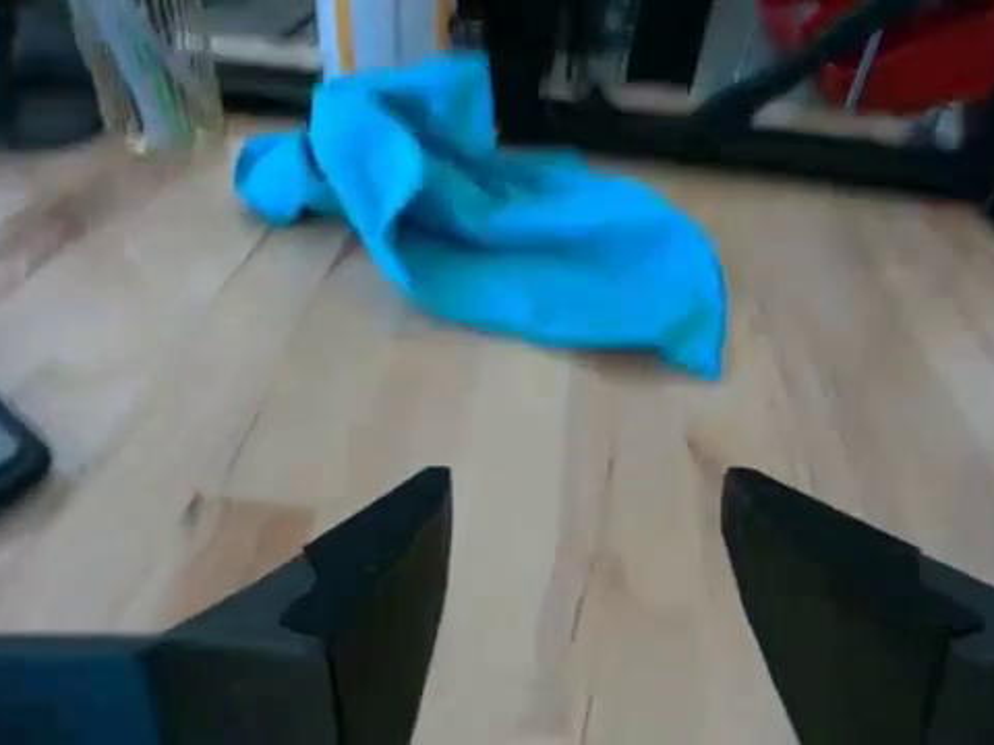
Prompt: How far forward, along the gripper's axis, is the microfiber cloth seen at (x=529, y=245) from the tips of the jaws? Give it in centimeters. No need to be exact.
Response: 29 centimetres

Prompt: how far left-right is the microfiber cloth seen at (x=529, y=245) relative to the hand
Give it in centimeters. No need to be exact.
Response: left 1 centimetre

